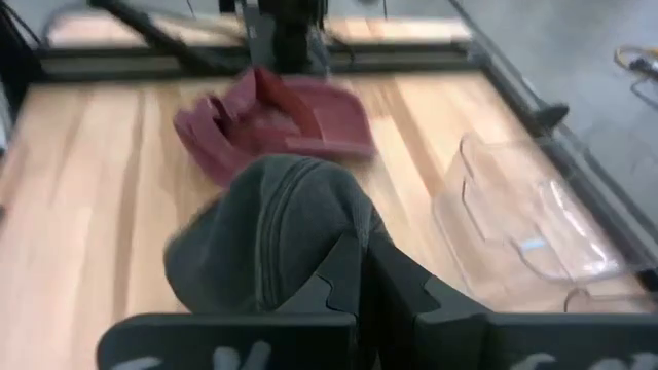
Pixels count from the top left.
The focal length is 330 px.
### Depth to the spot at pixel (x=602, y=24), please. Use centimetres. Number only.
283.6

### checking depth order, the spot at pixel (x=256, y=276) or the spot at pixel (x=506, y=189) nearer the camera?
spot at pixel (x=256, y=276)

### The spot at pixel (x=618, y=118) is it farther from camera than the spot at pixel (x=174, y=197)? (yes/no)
Yes.

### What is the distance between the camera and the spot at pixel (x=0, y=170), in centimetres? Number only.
37.0

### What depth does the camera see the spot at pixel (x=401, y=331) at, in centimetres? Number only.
6.7

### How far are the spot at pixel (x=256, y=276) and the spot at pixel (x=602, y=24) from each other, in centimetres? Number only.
387.6

